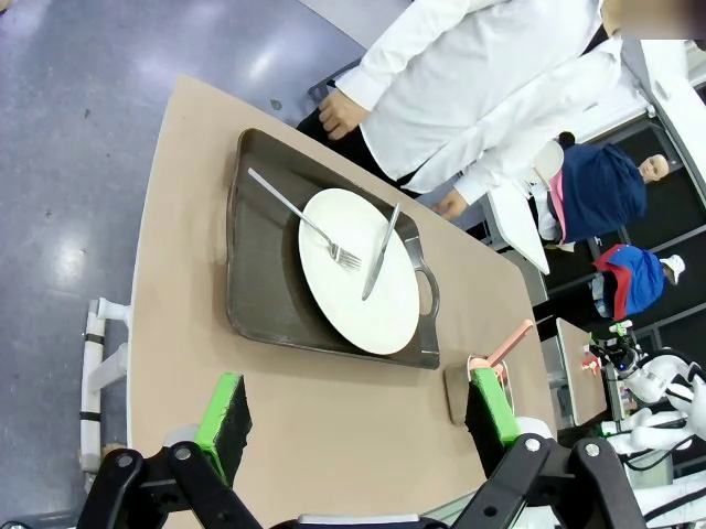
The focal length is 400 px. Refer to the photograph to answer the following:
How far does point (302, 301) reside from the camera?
495mm

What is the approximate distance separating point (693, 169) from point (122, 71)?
473.8 centimetres

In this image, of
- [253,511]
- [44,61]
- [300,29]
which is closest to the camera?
[253,511]

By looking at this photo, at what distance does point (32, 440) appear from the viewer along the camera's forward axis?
2.409 feet

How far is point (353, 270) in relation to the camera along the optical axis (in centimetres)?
57.5

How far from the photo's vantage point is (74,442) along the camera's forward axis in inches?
32.30

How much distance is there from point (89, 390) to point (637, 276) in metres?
3.214

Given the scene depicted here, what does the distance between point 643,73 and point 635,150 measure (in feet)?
3.014

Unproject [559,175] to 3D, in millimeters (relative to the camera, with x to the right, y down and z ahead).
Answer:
(1180, -540, 2032)

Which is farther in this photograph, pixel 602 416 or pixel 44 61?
pixel 602 416

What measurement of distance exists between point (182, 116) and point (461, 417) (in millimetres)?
641

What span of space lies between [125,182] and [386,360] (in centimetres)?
113.2

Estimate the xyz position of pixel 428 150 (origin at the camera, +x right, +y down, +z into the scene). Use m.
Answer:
(0.168, -0.266, 0.851)

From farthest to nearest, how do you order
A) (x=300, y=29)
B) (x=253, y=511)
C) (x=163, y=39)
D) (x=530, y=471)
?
(x=300, y=29) → (x=163, y=39) → (x=253, y=511) → (x=530, y=471)

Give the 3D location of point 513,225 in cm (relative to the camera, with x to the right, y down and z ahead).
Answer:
(62.0, -17.4, 145.5)

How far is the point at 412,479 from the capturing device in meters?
0.520

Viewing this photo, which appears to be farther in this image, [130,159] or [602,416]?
[602,416]

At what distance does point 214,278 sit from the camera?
0.412 metres

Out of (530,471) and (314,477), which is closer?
(530,471)

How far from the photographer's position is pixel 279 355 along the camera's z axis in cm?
44.1

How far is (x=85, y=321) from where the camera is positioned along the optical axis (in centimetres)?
96.9

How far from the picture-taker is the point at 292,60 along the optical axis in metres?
2.255

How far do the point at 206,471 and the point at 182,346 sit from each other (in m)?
0.300
